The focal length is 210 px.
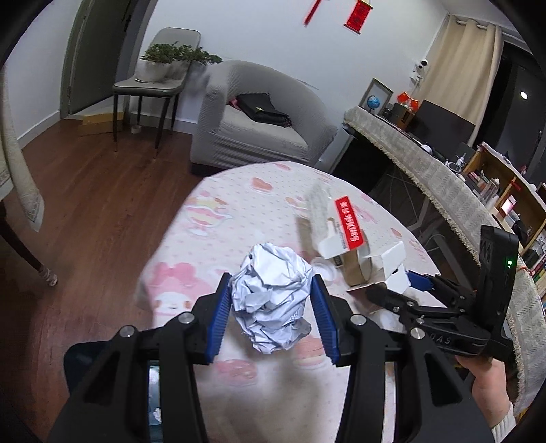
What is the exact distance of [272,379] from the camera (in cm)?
11.9

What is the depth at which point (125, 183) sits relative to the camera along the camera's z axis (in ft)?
2.799

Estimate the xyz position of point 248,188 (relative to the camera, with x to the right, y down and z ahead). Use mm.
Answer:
(-29, -49, 269)

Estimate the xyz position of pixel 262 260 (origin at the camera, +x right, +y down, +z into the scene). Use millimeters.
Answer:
(-4, 18, 108)

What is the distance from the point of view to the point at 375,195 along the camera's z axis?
1.645m

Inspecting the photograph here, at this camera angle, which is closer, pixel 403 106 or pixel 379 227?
pixel 379 227

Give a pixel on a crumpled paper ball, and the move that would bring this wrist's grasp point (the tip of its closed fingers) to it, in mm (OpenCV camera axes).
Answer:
(271, 300), offset (0, 2, -32)

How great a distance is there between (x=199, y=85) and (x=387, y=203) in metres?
1.705

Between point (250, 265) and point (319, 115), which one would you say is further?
point (319, 115)

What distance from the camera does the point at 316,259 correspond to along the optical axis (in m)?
0.225

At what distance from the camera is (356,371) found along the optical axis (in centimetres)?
4.9

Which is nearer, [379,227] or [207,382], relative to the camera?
[207,382]

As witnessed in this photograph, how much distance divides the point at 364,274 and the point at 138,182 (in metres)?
1.072

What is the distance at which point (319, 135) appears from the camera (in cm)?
100.1

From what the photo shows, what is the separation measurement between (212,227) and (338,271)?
0.474 ft

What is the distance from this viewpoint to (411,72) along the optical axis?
1.133m

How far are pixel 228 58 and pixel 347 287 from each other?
154.7 cm

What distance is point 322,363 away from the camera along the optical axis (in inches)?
5.53
